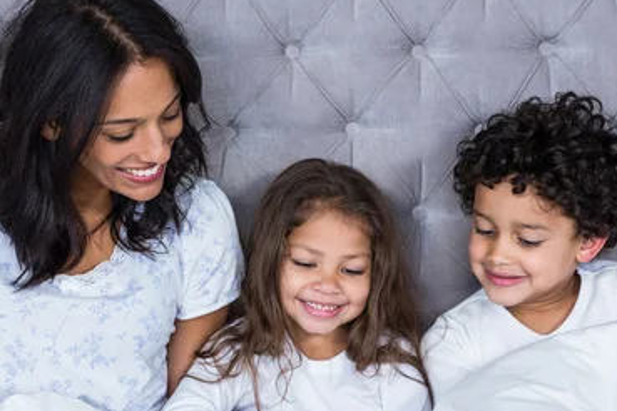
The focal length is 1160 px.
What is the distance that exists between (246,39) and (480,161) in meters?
0.42

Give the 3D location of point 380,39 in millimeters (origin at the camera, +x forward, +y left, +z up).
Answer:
(1839, -113, 263)

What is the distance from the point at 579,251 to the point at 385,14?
48 cm

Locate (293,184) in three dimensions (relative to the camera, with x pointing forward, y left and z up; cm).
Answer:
(177, 2, 3)

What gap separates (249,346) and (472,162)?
0.44 metres

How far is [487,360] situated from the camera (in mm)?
1781

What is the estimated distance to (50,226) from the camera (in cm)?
163

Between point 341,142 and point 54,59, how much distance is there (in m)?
0.52

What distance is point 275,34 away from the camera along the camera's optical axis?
6.07 feet

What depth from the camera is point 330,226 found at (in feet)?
5.70

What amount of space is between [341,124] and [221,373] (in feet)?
1.45

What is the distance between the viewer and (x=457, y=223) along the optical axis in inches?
73.2

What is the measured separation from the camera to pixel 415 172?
6.07 feet

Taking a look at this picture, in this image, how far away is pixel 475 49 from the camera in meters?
1.83

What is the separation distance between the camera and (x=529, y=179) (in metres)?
1.71

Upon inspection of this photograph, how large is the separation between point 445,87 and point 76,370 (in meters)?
0.72

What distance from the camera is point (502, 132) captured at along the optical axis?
175cm

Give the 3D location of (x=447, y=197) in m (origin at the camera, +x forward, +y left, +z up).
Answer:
(1.85, -0.22, 0.01)
